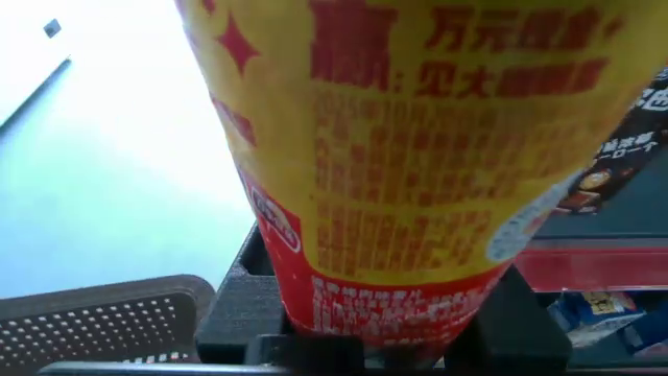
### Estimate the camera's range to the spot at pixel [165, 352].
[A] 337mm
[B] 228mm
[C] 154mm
A

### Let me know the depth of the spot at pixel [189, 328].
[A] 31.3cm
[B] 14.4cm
A

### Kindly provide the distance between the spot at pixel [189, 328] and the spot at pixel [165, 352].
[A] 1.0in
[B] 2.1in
B

